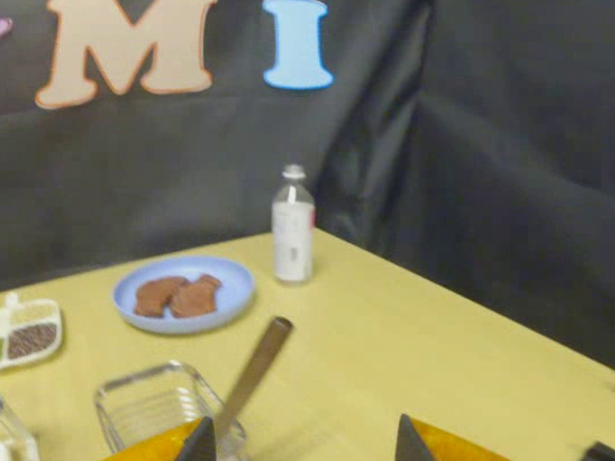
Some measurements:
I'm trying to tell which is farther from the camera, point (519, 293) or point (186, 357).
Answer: Point (519, 293)
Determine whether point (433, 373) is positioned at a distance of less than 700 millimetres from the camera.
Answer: Yep
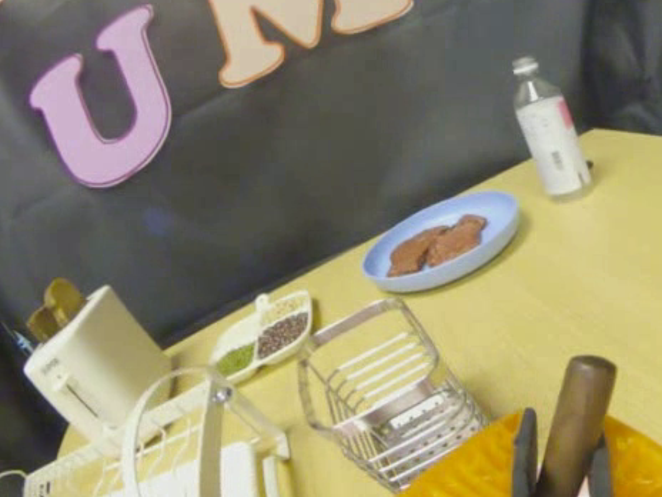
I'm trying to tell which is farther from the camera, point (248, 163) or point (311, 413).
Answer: Point (248, 163)
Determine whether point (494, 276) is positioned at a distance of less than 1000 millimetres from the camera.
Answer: Yep
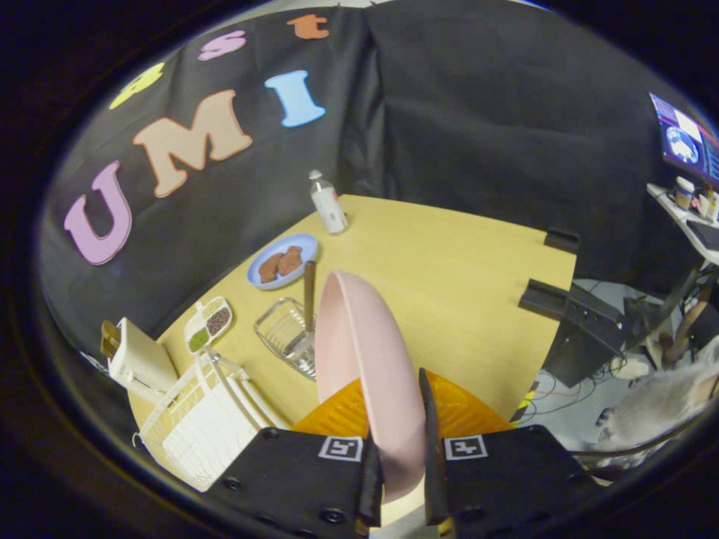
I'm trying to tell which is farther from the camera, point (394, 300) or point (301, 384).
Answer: Point (394, 300)
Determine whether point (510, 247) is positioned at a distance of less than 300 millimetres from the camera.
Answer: Nope
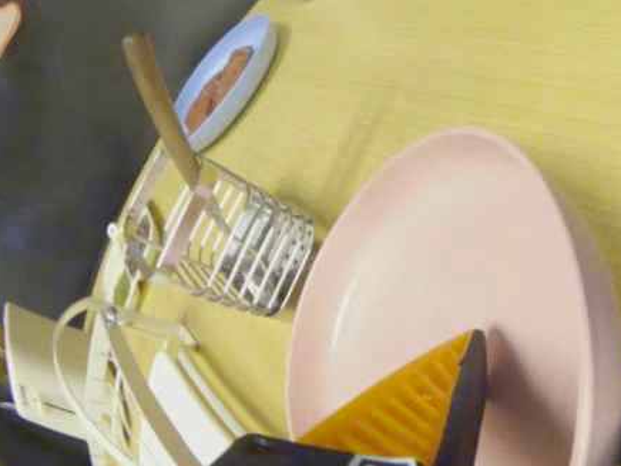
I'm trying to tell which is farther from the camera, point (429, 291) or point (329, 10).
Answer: Point (329, 10)
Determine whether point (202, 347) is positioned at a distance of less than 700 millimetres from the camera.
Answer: Yep
